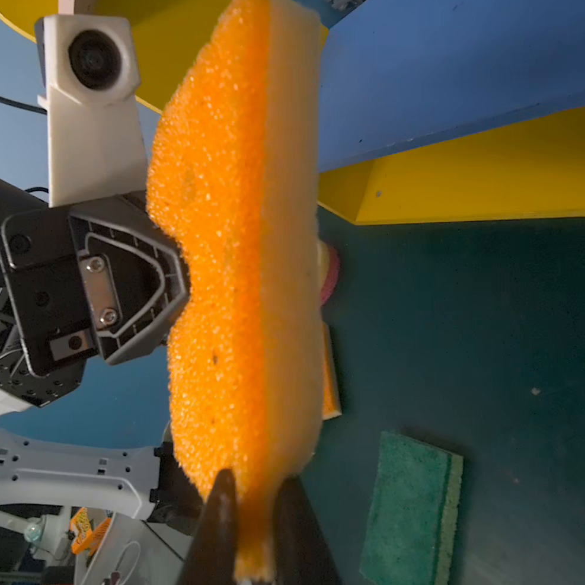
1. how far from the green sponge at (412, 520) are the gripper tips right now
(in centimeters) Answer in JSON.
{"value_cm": 30.9}
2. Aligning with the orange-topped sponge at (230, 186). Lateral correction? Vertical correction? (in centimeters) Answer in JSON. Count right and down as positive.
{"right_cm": -0.3, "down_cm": -5.9}
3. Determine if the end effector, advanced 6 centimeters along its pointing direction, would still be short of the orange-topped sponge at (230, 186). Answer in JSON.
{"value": false}
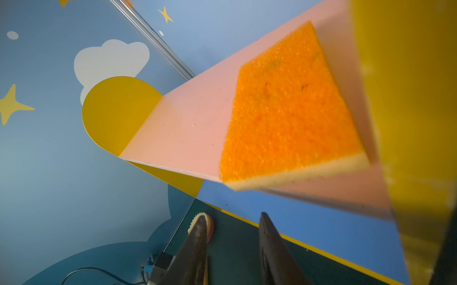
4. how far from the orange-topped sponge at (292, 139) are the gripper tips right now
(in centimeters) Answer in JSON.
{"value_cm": 5.9}
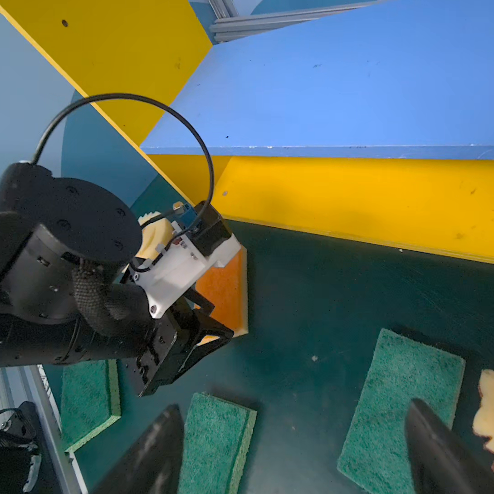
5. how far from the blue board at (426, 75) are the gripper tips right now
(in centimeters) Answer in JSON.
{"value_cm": 25.8}
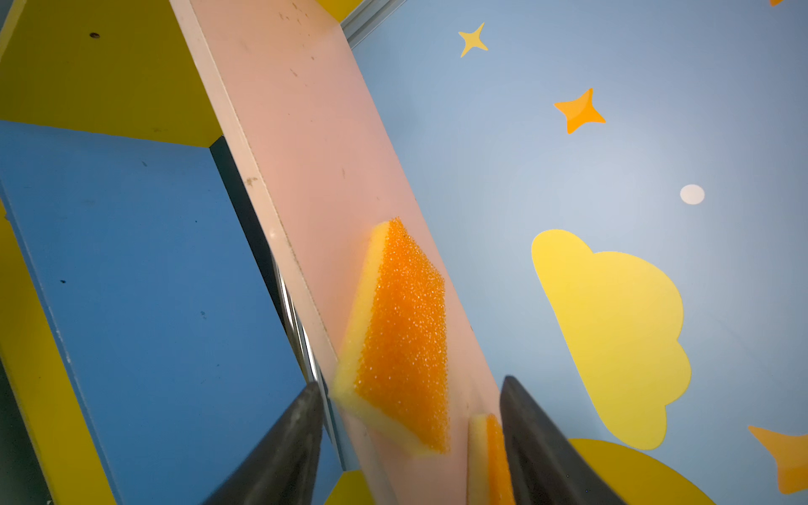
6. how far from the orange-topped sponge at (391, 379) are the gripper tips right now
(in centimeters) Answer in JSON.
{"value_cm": 4.3}
